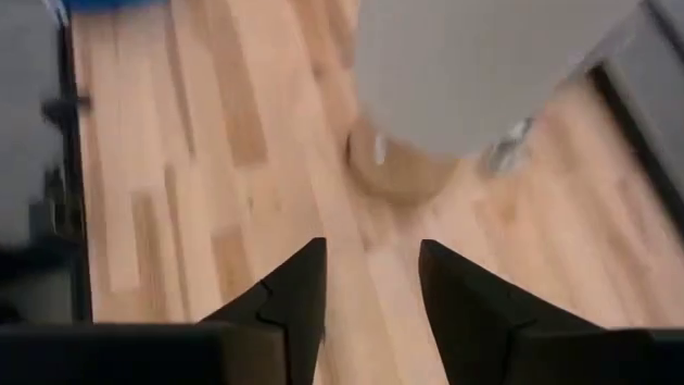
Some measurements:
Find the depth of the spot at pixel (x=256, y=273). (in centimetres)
42 cm
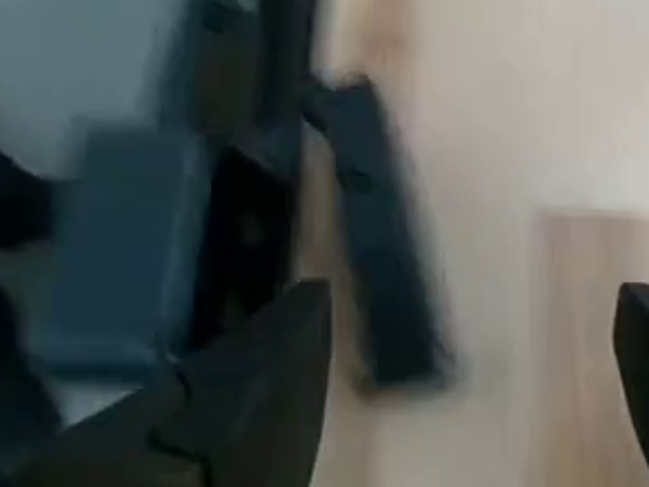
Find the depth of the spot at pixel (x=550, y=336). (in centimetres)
15 cm
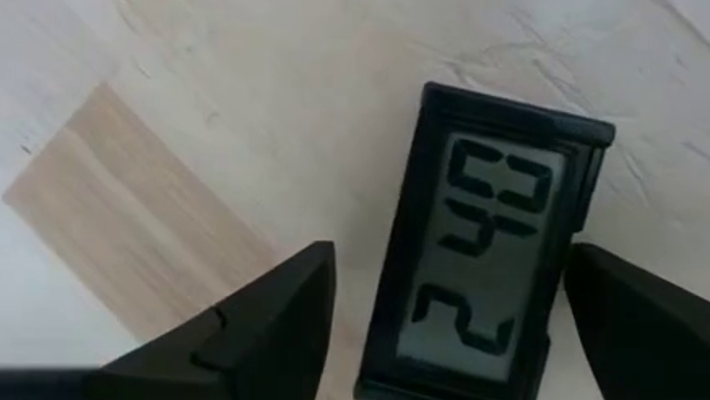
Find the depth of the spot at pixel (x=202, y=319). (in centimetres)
7 cm
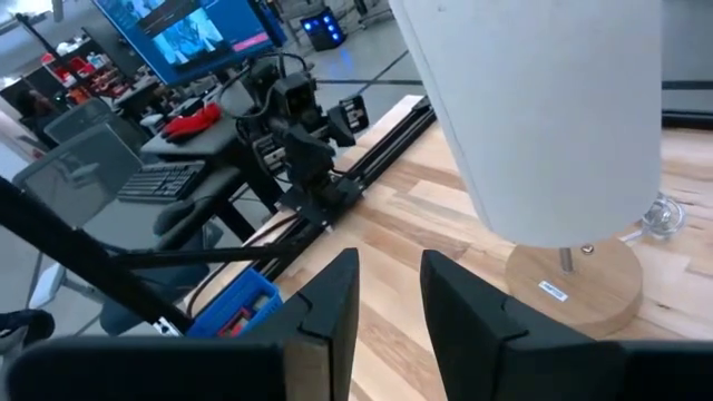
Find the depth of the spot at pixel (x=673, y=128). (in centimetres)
54 cm
